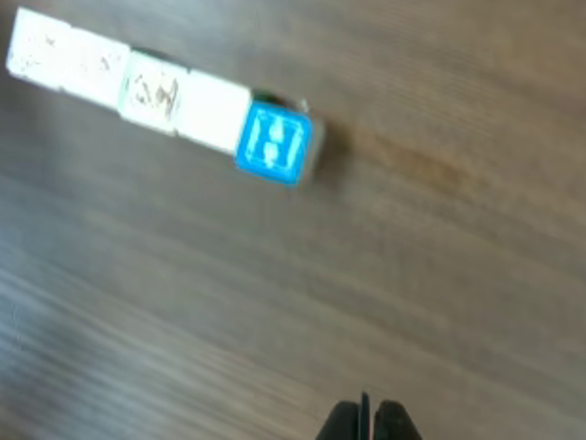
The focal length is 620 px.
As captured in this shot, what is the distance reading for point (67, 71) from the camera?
0.972 ft

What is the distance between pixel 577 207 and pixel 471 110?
0.07 metres

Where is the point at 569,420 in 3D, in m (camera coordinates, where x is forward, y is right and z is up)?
(0.291, 0.137, -0.099)

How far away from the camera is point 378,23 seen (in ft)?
0.94

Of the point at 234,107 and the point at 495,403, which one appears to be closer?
the point at 234,107

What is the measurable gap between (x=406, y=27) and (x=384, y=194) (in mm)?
80

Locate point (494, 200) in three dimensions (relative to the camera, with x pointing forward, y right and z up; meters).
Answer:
(0.284, 0.096, 0.009)

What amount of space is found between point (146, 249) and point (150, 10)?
0.12 metres

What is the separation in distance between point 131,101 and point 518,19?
0.18 m

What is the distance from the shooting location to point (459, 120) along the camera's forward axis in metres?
0.28

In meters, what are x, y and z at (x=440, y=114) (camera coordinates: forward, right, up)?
(0.284, 0.070, 0.050)

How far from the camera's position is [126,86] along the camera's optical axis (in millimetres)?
290

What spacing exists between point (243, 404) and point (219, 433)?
0.074ft

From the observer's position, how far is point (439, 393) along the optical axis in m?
0.31

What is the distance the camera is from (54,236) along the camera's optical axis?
0.35 meters

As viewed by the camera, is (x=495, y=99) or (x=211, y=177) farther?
(x=211, y=177)

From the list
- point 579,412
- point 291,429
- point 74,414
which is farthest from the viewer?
point 74,414

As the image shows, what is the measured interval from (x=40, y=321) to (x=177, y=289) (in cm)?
8.4

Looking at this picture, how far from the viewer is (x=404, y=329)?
12.02 inches

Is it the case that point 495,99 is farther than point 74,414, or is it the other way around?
point 74,414

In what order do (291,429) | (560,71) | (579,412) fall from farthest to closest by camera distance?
(291,429), (579,412), (560,71)

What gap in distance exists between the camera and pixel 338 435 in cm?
8.0

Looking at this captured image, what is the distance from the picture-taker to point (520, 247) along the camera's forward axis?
0.931ft
